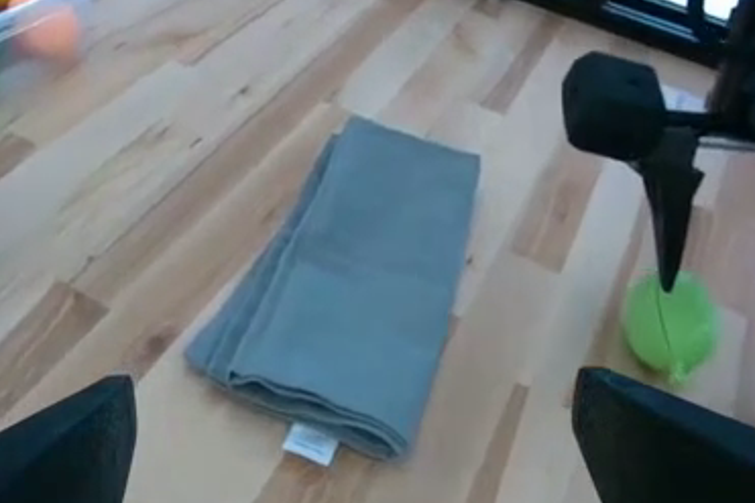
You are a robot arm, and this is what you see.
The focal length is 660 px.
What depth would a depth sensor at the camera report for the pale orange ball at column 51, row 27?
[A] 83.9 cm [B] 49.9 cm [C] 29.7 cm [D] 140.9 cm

[B] 49.9 cm

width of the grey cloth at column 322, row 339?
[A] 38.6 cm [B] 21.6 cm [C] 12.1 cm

[C] 12.1 cm

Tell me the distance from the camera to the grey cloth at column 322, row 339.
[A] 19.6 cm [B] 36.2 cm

[B] 36.2 cm

